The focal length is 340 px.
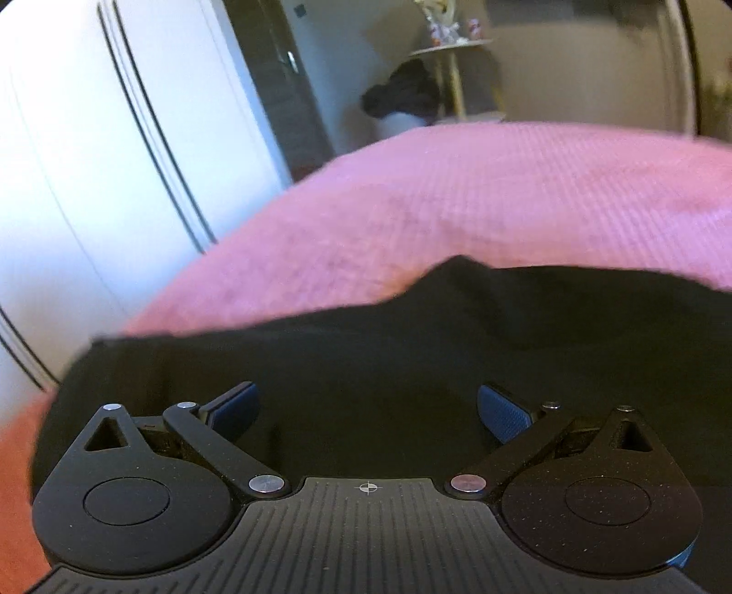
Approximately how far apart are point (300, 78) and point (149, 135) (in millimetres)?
1879

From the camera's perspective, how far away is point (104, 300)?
991 millimetres

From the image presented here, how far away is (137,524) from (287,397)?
0.496ft

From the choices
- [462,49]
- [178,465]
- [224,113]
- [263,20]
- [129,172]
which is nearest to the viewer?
[178,465]

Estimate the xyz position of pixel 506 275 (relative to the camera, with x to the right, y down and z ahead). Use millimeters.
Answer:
(98, -20, 228)

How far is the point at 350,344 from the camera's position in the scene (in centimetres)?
21.8

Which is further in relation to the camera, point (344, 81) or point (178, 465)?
point (344, 81)

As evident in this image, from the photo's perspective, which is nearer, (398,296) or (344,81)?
(398,296)

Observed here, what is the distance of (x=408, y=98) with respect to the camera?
1.680 m

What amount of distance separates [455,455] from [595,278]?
159 mm

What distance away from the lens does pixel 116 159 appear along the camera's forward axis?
0.939 m

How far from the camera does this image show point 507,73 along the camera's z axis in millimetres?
1503

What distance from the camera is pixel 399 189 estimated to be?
455 millimetres

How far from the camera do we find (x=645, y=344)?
153mm

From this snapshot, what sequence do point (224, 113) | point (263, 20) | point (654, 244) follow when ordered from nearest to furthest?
point (654, 244) < point (224, 113) < point (263, 20)

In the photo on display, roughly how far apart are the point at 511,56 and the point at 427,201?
1.763 meters

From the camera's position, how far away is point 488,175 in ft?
1.380

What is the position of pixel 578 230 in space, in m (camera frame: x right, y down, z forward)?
(0.200, -0.070, 0.276)

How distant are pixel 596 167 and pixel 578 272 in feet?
0.891

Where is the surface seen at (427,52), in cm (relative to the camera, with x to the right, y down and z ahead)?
(33.7, -138.5, 150.2)

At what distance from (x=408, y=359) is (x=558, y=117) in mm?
1955

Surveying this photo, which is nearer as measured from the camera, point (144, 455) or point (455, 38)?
point (144, 455)

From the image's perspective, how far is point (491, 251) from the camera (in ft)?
0.974
